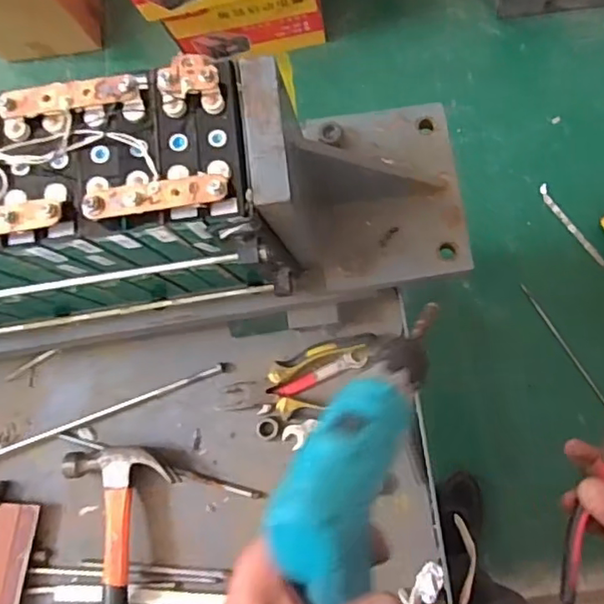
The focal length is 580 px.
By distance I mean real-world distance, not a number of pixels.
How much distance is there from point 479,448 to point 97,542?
0.894m

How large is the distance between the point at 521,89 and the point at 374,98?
39.1 centimetres

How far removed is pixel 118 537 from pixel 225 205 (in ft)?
1.432

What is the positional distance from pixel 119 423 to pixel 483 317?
2.921ft

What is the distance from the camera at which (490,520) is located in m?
1.309

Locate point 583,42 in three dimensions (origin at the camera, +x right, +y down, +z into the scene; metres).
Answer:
(0.712, -0.656, 1.308)

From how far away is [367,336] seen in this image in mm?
702

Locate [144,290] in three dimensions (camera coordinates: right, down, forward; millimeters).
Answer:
(-158, -16, 666)

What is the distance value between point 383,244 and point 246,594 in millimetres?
365

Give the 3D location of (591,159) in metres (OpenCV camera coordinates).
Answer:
(0.731, -0.359, 1.319)

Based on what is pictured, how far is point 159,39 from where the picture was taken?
5.153 ft

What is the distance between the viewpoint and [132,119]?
1.593 feet

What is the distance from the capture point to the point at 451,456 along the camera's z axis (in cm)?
134.1

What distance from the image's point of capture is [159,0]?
1299 mm

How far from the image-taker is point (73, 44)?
5.374ft

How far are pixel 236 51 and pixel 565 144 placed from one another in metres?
0.895

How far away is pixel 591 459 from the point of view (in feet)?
1.513

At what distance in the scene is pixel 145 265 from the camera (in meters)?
0.548
